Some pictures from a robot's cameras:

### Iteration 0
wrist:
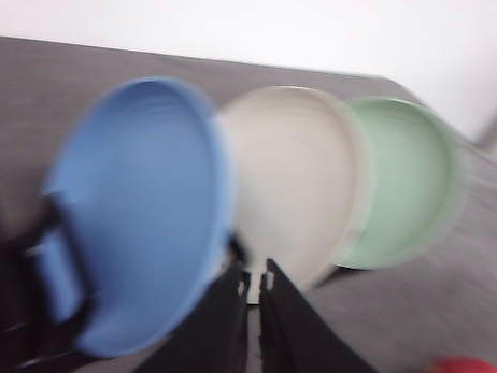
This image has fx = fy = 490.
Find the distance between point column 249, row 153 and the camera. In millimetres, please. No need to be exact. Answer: About 493 mm.
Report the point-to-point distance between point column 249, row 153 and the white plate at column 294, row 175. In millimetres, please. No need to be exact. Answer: About 56 mm.

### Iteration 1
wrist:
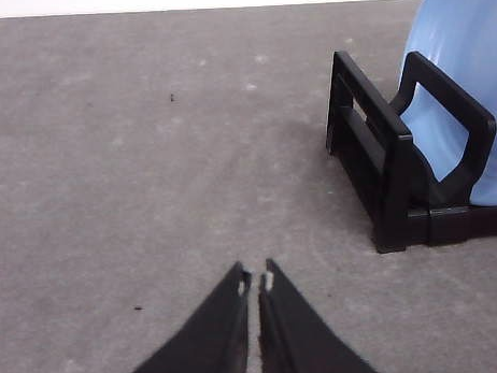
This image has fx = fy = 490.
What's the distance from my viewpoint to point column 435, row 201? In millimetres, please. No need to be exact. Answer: About 280 mm.
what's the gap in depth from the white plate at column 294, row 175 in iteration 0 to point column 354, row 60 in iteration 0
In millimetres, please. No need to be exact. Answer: About 613 mm.
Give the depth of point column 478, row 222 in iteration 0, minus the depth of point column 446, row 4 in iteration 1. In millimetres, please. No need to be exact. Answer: 420 mm.
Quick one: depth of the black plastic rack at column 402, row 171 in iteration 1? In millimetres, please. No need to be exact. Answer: About 255 mm.
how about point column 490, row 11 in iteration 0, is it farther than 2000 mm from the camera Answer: No.
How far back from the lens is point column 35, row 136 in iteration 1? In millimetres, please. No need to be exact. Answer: About 406 mm.
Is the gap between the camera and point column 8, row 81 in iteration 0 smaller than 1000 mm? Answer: Yes.
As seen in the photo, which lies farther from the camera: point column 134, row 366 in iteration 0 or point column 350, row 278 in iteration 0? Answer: Point column 350, row 278 in iteration 0.
